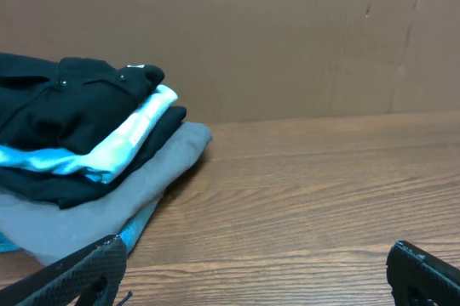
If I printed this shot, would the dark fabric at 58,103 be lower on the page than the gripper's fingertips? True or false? False.
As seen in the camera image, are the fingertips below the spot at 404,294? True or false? False.
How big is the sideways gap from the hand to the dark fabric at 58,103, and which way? 21.4 cm left.
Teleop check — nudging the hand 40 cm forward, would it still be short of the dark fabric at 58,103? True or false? False.
